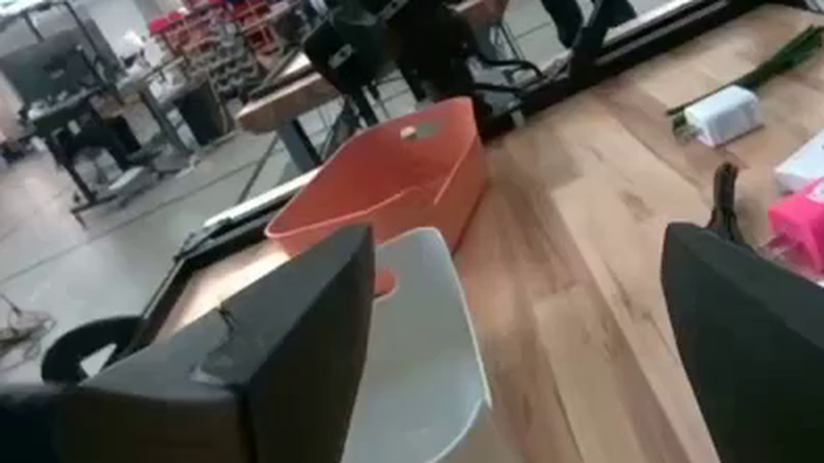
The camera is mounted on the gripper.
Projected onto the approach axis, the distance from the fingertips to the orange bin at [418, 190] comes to 14.4 inches.
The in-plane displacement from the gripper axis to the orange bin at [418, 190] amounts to 2.0 inches to the left and 6.0 inches down.
